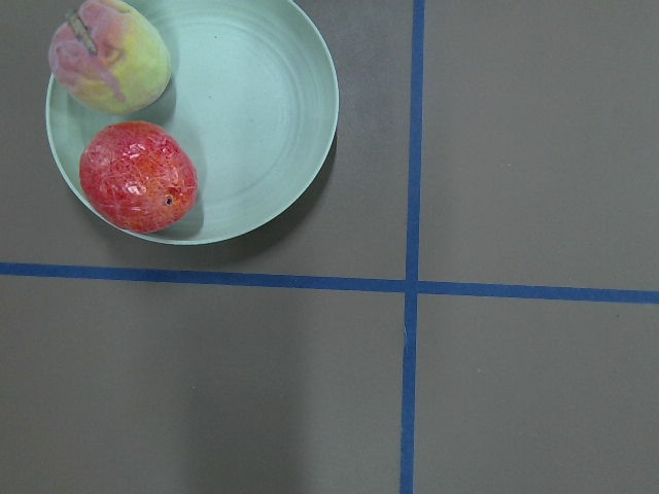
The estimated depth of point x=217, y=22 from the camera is 40 cm.
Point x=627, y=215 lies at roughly 39 cm from the camera.
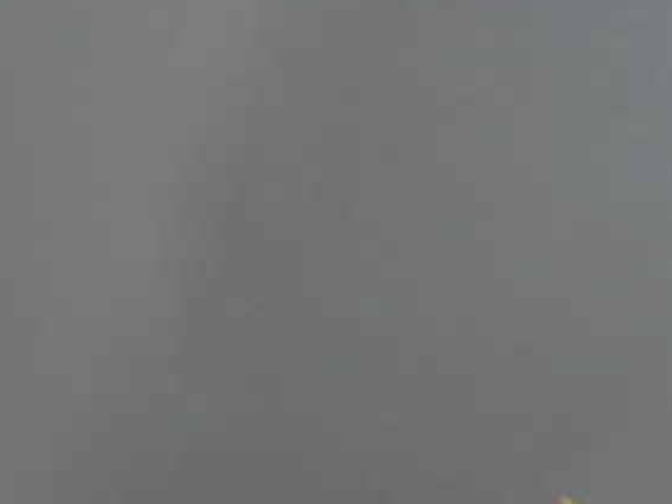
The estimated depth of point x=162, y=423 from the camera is 29 cm.
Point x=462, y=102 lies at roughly 30 cm from the camera.
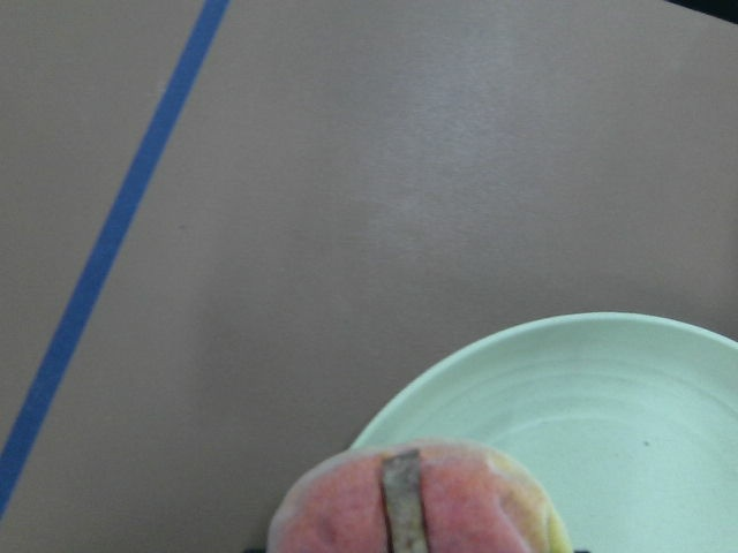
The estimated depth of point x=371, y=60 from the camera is 23 cm.
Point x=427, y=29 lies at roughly 24 cm from the camera.
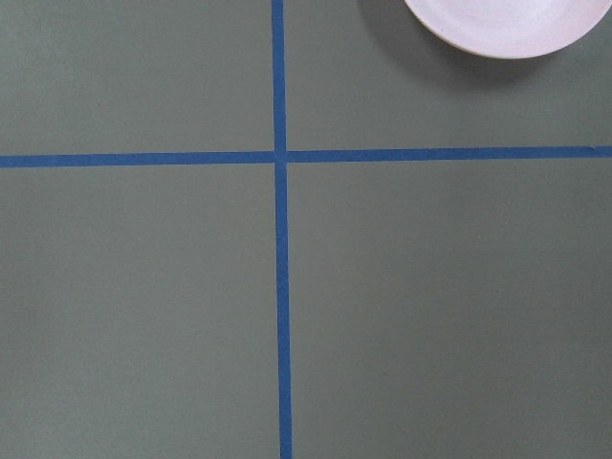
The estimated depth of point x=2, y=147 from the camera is 38 cm.
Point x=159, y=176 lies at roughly 38 cm from the camera.
